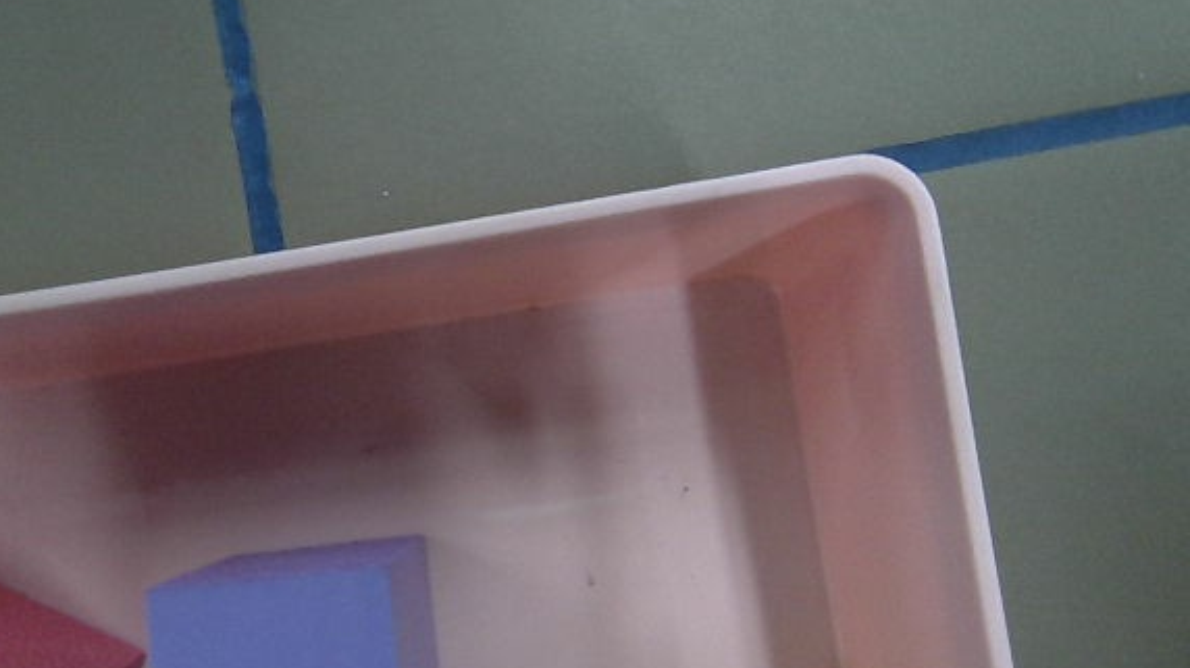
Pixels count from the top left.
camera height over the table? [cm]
About 30 centimeters
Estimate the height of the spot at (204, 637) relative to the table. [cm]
About 6 centimeters
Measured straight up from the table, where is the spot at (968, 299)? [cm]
About 0 centimeters
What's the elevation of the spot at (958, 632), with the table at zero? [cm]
About 9 centimeters
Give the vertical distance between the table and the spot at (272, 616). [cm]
About 6 centimeters
